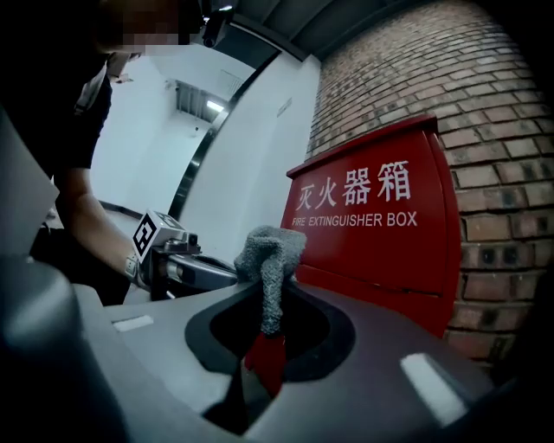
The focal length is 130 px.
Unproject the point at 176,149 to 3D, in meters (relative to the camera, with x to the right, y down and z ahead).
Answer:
(-2.086, -1.426, 2.164)

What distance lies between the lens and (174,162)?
6.961 feet

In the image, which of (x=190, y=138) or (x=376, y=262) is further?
(x=190, y=138)

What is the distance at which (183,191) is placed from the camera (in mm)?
531

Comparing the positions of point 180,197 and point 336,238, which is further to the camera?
point 180,197

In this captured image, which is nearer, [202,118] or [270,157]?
[270,157]

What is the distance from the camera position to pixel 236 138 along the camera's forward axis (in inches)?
25.29

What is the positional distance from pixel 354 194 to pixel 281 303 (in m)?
0.188

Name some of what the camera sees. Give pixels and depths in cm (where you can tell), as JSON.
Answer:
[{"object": "brick wall", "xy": [485, 78]}, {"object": "grey knitted cloth", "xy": [269, 259], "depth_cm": 10.8}]

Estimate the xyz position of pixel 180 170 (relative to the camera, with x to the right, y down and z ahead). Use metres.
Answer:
(-1.868, -0.910, 2.154)

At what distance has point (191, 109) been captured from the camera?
2274 mm

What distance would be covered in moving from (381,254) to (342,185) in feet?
0.436

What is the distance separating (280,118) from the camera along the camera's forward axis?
73.0 centimetres

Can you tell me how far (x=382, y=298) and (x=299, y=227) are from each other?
0.637ft

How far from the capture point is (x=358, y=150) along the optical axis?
0.663ft

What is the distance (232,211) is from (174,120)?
11.542 feet

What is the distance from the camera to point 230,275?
147 millimetres

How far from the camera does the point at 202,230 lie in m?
0.548
